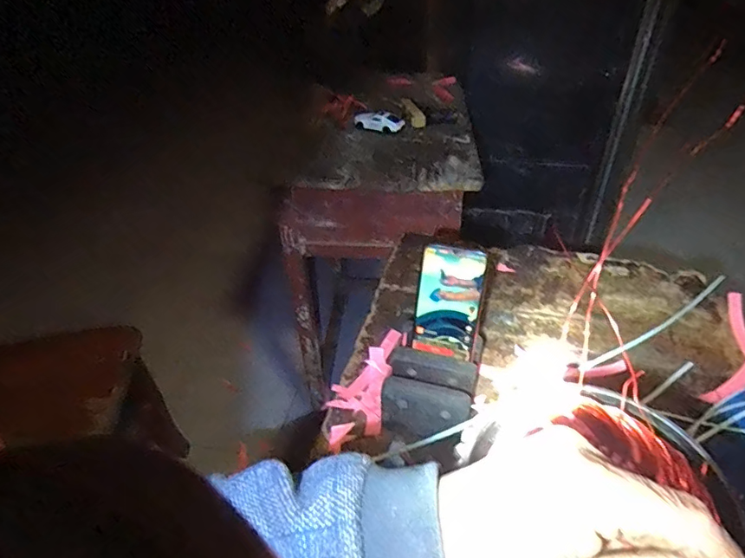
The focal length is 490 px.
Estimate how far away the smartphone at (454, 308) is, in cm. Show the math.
Edge pixels: (455, 247), (442, 355)
Actual size parallel to the image plane ≈ 13.1 cm
Size in pixels = √((455 − 442)² + (355 − 247)²) = 109 px
Depth = focal length × actual size ÷ size in pixels = 490 × 13.1 ÷ 109 = 58.9 cm
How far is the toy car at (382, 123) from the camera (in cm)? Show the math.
Edge pixels: (353, 120), (405, 123)
Actual size parallel to the image plane ≈ 10.3 cm
Size in pixels = √((405 − 353)² + (123 − 120)²) = 52 px
Depth = focal length × actual size ÷ size in pixels = 490 × 10.3 ÷ 52 = 97.1 cm
